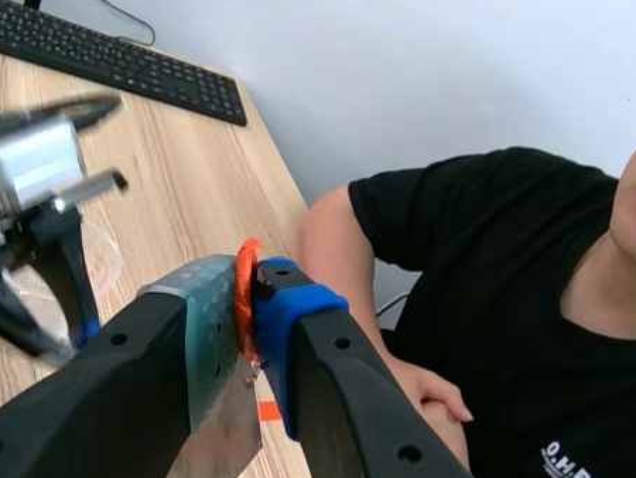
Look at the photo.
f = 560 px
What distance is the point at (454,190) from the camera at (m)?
0.665 m.
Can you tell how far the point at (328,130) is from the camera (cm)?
99.7 cm.
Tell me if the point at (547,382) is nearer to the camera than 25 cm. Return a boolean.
False
